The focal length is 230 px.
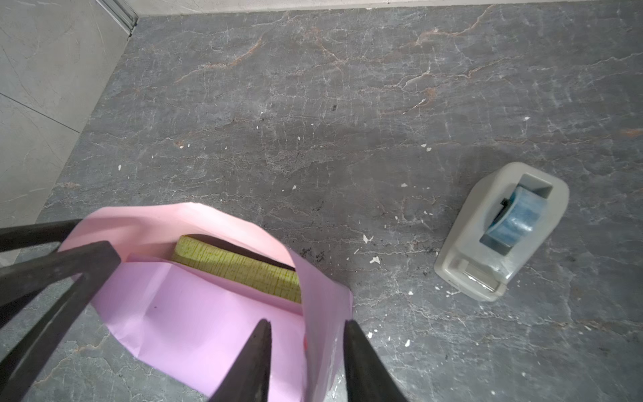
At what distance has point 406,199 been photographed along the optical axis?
0.264 metres

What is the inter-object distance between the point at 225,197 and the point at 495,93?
0.371 metres

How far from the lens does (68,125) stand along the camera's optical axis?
1.637 feet

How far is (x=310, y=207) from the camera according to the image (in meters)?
0.291

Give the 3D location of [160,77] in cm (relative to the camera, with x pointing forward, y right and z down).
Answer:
(43.8, -28.6, -22.5)

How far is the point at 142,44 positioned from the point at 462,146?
0.633 meters

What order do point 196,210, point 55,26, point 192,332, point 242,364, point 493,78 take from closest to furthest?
1. point 242,364
2. point 196,210
3. point 192,332
4. point 493,78
5. point 55,26

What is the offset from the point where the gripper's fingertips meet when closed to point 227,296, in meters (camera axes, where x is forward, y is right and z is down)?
(0.049, -0.050, 0.006)

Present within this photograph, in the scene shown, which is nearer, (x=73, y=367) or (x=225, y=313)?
(x=225, y=313)

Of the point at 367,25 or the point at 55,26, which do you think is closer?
the point at 367,25

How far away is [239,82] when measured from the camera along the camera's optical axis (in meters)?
0.382

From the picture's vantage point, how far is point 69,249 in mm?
109

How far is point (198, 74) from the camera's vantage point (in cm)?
41.3

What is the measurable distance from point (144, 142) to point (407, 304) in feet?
1.546

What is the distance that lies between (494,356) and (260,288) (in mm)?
229

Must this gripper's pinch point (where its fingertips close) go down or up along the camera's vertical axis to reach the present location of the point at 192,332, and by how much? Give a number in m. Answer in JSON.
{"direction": "down", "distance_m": 0.025}

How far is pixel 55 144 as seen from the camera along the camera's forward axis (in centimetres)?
48.3

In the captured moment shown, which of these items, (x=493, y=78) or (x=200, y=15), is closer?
(x=493, y=78)

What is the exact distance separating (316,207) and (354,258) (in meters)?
0.075

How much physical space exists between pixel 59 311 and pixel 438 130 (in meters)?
0.351

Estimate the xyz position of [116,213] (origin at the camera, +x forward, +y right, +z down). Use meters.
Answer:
(0.125, -0.107, 0.007)

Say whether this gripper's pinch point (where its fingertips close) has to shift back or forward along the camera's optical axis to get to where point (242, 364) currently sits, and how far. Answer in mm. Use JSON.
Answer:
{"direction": "back", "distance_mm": 25}

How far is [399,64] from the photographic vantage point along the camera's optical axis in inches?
12.34

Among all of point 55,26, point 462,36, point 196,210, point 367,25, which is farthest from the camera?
point 55,26

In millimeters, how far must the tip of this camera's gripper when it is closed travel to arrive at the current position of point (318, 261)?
177

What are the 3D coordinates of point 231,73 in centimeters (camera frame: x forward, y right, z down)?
(39.1, -13.2, -20.8)

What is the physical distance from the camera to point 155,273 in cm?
15.6
